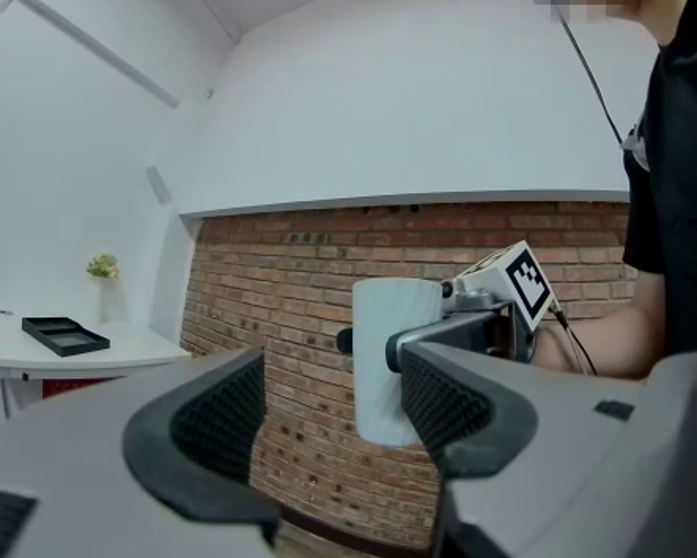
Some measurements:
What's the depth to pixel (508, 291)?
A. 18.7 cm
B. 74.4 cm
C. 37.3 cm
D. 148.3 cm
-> A
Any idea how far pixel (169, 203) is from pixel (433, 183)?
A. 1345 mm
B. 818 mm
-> A
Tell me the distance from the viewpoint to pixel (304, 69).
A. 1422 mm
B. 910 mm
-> B
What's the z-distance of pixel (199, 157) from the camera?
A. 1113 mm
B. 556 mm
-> A
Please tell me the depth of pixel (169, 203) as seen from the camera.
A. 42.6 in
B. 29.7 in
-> A
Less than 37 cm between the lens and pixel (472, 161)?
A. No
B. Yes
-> A
